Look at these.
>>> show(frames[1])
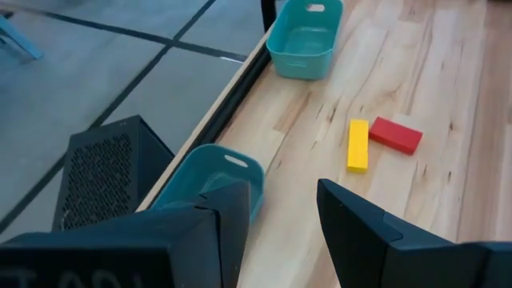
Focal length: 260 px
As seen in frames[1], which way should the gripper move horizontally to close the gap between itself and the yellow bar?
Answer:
Right
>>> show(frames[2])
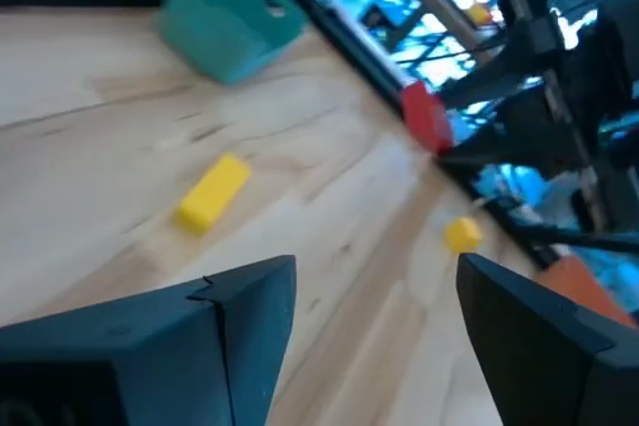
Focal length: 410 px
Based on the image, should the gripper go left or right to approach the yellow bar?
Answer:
Left
